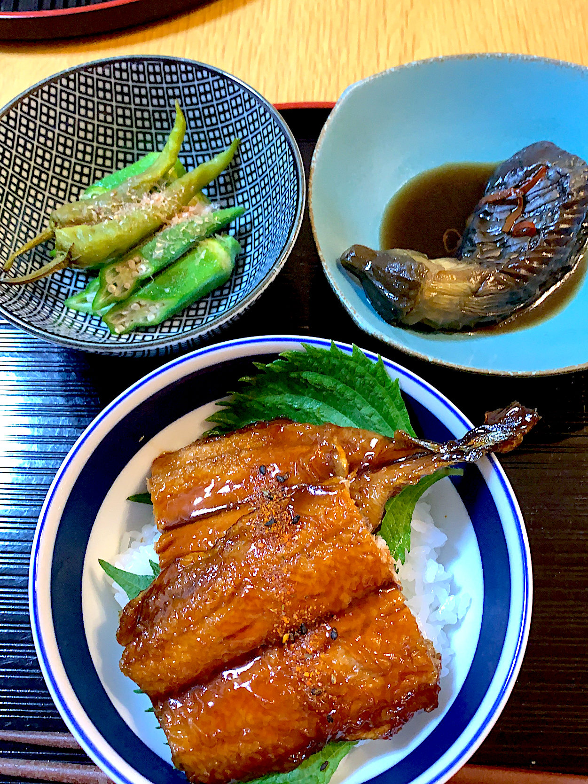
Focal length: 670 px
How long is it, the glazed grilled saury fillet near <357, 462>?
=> 3.6 in
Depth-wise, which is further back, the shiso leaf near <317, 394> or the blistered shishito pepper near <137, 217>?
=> the blistered shishito pepper
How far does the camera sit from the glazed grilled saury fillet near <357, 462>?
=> 6.2 in
